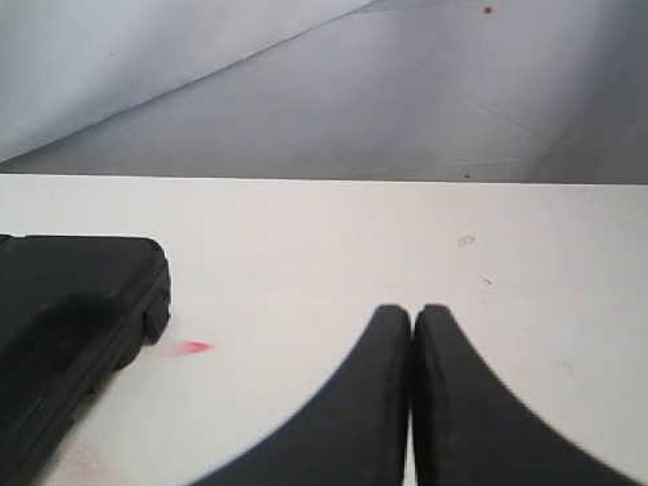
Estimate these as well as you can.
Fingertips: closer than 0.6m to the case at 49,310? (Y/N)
Y
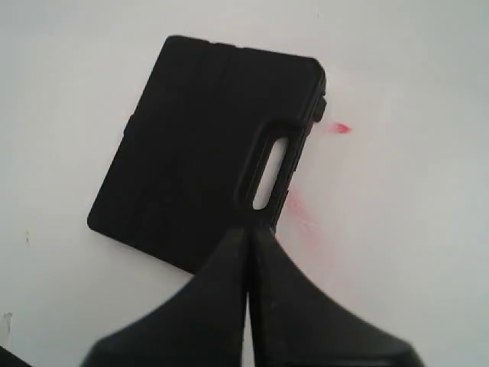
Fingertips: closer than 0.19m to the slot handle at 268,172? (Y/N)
N
